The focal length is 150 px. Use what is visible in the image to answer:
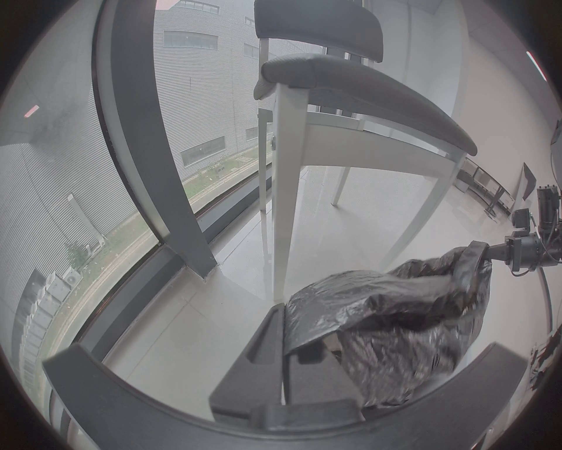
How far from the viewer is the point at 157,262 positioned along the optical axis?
1.162 feet

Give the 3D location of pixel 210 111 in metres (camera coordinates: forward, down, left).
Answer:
(0.387, -0.366, 0.227)

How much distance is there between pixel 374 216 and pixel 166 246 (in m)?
0.877

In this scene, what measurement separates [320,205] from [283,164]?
1.917ft

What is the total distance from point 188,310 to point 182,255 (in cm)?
15.6

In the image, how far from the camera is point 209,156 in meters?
0.469

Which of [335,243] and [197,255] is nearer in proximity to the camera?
[197,255]

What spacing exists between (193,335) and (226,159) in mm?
592

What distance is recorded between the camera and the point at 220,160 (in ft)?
1.715

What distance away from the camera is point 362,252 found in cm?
52.0

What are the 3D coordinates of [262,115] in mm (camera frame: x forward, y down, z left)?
(390, -331, 54)

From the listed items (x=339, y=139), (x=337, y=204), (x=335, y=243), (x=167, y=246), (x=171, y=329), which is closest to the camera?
(x=339, y=139)

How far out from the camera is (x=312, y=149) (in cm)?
13.0

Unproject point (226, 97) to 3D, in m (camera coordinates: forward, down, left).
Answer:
(0.408, -0.445, 0.187)

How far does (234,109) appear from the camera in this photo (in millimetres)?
464

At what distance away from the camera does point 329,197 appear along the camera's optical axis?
743 millimetres

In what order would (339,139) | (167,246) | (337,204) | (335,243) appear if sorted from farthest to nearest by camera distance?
(337,204) → (335,243) → (167,246) → (339,139)

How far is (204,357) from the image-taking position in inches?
10.69

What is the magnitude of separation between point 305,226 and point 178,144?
1.679 ft

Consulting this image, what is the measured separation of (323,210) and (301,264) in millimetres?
298

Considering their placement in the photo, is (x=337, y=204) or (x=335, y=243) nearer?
(x=335, y=243)

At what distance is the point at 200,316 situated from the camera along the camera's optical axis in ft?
1.109

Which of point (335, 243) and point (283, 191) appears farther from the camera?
point (335, 243)
